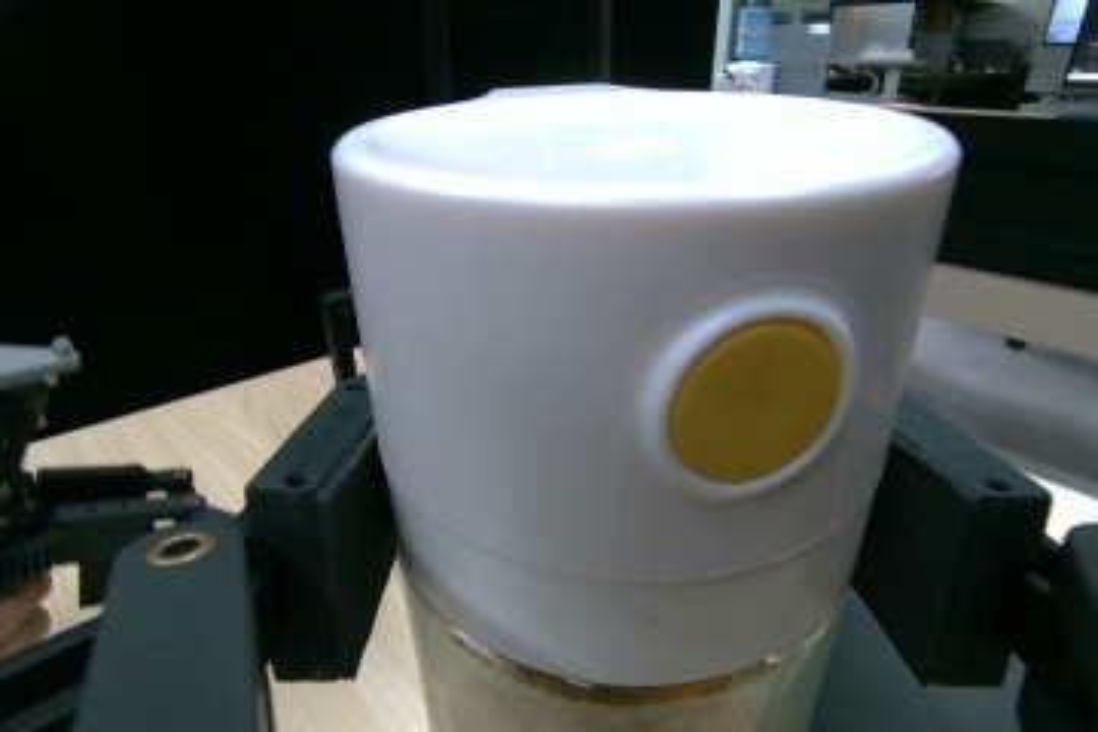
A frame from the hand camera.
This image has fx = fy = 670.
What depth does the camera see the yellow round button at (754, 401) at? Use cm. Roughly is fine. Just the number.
5

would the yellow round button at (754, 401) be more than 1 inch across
no

